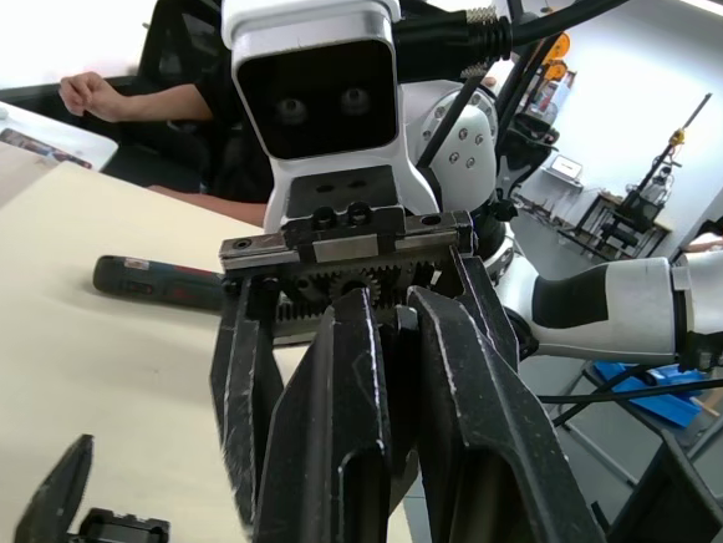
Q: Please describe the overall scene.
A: A white and black robot arm with a black gripper occupies the centre of the view, beside a pale table on which a dark cylindrical tool-like object lies. A person in dark clothing sits behind the table, with only part of the body visible. The background shows a room with white walls, a grey floor, assorted equipment and a blue object on the right.
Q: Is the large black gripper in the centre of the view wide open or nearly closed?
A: Nearly closed.
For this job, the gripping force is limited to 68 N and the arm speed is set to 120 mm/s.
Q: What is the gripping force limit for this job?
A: 68 N.
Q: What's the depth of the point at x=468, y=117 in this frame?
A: Its depth is about 22 centimeters.
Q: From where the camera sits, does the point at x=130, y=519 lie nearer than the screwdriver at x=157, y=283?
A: yes
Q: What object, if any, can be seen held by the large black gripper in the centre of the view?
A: No held object is visible.
